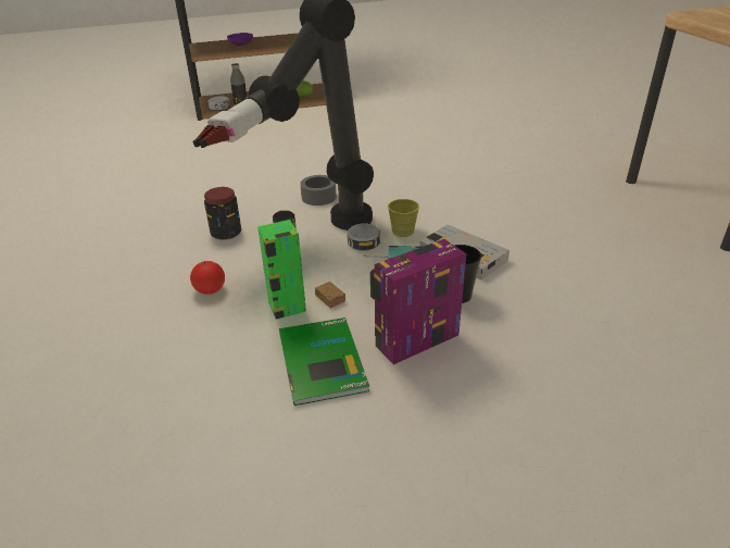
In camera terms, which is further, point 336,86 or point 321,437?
point 336,86

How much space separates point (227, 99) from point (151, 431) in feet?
5.545

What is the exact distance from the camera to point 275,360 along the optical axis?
115.9 centimetres

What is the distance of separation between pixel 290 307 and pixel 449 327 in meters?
0.340

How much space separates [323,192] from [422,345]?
0.670 metres

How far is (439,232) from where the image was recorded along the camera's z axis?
148.9 centimetres

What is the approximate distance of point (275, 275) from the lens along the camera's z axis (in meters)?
1.203

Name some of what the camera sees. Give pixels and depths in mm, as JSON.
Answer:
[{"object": "box", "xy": [330, 295], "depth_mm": 1295}, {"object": "can", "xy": [363, 237], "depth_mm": 1469}, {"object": "cup", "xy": [403, 221], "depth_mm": 1498}]

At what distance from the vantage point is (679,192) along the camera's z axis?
1698 millimetres

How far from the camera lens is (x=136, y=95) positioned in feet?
8.508

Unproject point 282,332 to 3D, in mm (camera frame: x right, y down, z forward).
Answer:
(-170, 120, 1208)

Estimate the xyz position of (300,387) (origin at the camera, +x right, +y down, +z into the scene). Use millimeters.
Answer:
(-119, 209, 1078)

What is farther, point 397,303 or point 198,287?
point 198,287

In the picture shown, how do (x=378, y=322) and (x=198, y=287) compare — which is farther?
(x=198, y=287)

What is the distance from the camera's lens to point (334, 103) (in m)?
1.382

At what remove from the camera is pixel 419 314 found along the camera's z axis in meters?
1.111

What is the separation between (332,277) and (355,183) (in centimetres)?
26.8

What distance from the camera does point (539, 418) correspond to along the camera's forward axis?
1030 millimetres
